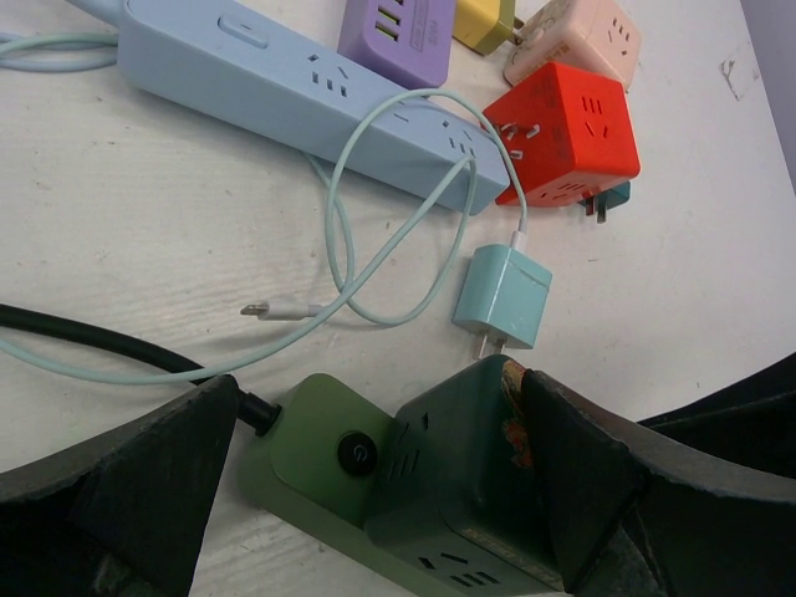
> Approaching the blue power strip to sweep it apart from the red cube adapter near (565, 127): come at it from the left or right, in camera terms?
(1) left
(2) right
(2) right
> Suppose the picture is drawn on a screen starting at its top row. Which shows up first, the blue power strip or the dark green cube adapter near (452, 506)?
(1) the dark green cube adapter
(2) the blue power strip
(2) the blue power strip
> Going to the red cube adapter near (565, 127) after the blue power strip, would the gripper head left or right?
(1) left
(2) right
(2) right
